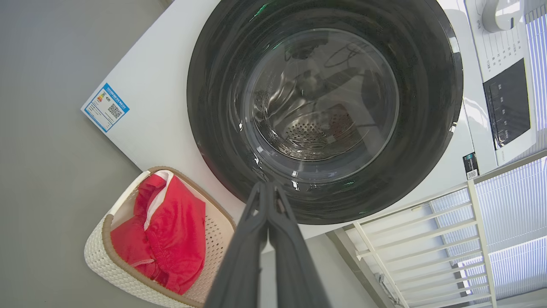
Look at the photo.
depth order the surface at 480,232 vs the surface at 126,65 - farther	surface at 480,232
the surface at 479,167 camera distance (centimeters)	41.3
the surface at 51,195 distance from viewpoint (centimeters)	33.2
the surface at 480,232–the surface at 479,167 distance (centimeters)	115.5
depth reading for the surface at 318,116 (centimeters)	42.5
closest to lens, the surface at 354,128 or the surface at 79,37	surface at 354,128
